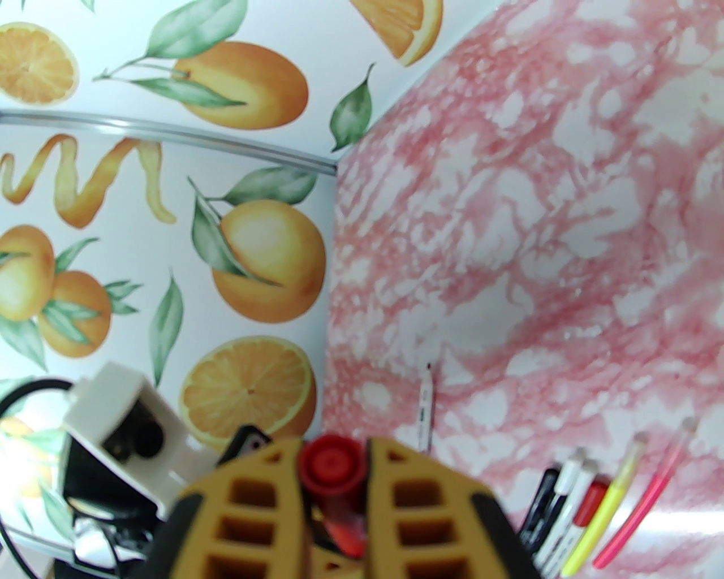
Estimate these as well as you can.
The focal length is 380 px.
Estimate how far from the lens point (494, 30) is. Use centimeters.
37.9 centimeters or so.
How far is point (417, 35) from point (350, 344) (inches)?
roughly 20.6 inches
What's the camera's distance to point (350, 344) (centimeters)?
64.6 centimeters, roughly.
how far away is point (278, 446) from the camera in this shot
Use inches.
Roughly 3.2 inches from the viewpoint.
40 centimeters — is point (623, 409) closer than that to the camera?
Yes
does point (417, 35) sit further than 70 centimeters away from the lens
No
